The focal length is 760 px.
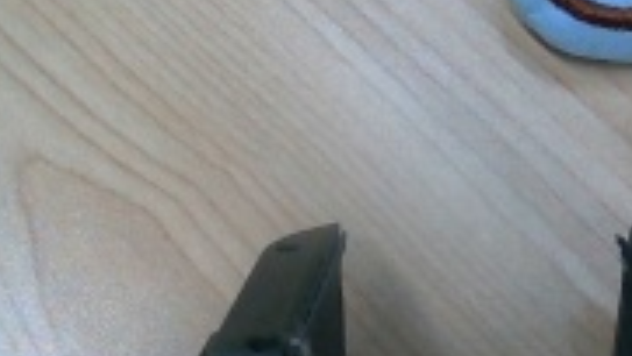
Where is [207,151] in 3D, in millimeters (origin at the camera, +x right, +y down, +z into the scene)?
(-17, -4, 128)

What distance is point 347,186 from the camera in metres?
0.122

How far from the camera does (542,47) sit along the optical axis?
0.424 feet

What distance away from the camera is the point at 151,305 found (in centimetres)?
11.7

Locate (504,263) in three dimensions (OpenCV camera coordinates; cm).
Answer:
(2.9, 1.3, 11.3)

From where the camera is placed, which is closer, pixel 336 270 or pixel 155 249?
pixel 336 270

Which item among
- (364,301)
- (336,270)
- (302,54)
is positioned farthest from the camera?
(302,54)

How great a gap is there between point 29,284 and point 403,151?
6.1 centimetres

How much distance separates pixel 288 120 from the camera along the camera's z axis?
0.422ft

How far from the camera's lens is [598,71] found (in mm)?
126

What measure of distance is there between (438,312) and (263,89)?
49 mm

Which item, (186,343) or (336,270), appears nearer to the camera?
(336,270)

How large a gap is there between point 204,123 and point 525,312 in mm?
61

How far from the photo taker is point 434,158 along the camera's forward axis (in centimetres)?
12.2

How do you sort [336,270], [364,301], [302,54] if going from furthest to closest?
[302,54]
[364,301]
[336,270]

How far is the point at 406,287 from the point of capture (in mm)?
113

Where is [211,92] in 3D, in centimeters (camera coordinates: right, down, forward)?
(-1.7, -1.4, 13.3)

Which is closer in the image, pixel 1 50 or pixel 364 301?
pixel 364 301

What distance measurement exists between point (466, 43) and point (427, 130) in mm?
18

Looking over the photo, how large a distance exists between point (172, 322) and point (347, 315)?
0.026m

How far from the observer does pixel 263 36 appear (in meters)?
0.137

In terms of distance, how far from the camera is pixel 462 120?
0.125m
